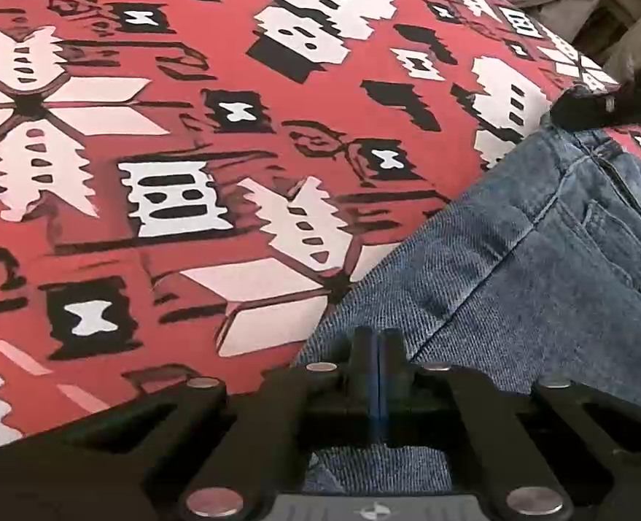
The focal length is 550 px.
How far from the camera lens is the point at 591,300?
220mm

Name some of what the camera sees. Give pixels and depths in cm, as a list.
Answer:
- red cloth (86,147): 17.6 cm

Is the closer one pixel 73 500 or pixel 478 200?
pixel 73 500

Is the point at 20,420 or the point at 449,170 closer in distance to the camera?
the point at 20,420

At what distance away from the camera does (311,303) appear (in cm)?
18.1

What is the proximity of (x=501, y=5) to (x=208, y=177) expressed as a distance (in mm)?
341

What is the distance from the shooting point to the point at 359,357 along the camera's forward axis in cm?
11.9

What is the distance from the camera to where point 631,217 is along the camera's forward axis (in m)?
0.28

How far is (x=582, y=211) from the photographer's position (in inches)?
10.13

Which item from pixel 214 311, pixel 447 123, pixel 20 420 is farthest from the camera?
pixel 447 123

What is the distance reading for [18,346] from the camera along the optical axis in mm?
134

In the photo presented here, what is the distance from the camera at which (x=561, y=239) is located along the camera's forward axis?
23.4cm

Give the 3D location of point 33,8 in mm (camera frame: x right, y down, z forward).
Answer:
(-130, -107, 197)

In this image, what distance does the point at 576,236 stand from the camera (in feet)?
0.79

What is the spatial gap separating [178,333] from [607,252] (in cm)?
20.8

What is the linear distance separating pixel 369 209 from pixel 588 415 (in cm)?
14.2

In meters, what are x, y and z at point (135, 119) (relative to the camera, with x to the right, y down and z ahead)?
(-0.070, -0.051, 0.191)

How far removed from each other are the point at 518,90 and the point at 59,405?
0.32m
